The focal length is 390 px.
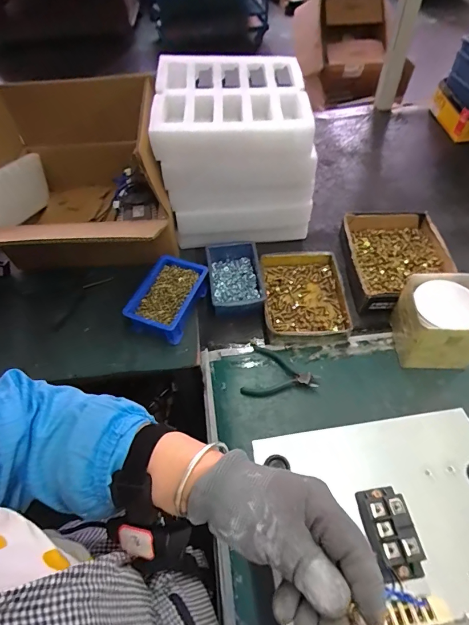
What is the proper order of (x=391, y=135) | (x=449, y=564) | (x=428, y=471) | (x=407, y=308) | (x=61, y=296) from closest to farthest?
(x=449, y=564), (x=428, y=471), (x=407, y=308), (x=61, y=296), (x=391, y=135)

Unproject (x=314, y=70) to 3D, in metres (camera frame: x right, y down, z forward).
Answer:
(0.366, -1.103, 1.770)

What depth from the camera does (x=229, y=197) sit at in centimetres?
66.4

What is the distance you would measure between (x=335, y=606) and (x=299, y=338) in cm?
44.2

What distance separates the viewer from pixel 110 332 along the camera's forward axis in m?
0.67

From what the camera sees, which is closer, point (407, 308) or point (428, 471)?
point (428, 471)

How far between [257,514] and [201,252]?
1.993 feet

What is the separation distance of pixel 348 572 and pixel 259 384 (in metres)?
0.37

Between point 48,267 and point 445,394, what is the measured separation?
0.72 meters

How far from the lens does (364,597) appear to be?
0.768 feet

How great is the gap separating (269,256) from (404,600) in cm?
54.3

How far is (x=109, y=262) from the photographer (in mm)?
728

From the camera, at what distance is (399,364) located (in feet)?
2.02

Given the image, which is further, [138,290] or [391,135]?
[391,135]

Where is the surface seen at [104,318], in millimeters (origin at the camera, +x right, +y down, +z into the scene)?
(-225, 10, 670)

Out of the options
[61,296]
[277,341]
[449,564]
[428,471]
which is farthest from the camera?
[61,296]

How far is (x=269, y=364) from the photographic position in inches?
24.99

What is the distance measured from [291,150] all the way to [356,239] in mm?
248

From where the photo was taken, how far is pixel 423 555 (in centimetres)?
35.6

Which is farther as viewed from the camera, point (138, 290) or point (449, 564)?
point (138, 290)

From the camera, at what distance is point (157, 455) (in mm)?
314

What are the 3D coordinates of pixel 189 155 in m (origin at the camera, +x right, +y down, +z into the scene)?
(-0.071, -0.246, 0.609)

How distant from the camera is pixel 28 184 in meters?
0.78
